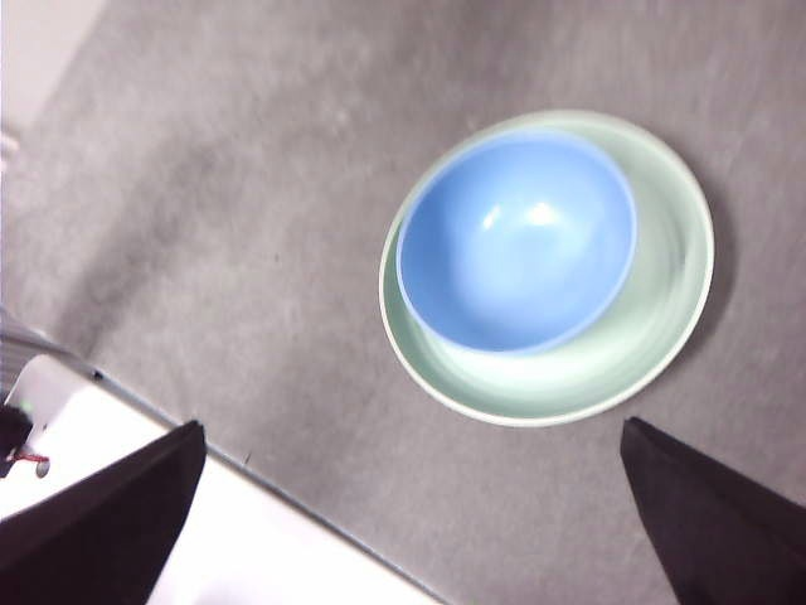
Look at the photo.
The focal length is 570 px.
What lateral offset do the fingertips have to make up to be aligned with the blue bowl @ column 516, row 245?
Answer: 6.9 cm right
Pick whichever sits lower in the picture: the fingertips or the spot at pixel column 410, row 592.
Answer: the spot at pixel column 410, row 592
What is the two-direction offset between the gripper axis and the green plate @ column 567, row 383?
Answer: 8.8 cm right; 9.0 cm down
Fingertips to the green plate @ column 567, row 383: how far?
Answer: 22.1 cm
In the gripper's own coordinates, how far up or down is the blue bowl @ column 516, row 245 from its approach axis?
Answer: 3.0 cm down
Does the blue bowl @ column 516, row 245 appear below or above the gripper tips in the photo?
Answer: above
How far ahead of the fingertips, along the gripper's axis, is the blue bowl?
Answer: 26.0 cm
